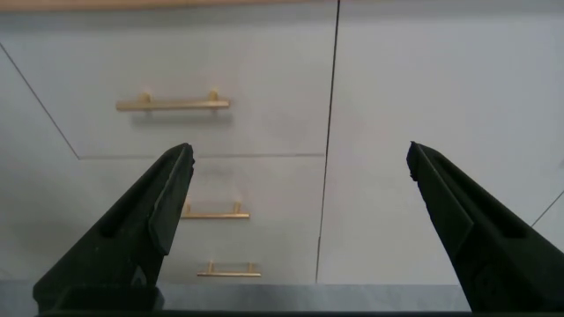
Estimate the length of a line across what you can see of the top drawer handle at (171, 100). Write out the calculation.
True size ≈ 14.5 cm
Edges: (118, 101), (226, 100)
Size in the image = sqrt((226 - 118)^2 + (101 - 100)^2) = 108 px
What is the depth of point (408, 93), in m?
0.354
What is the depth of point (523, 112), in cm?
36.3
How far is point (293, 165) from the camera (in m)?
0.449
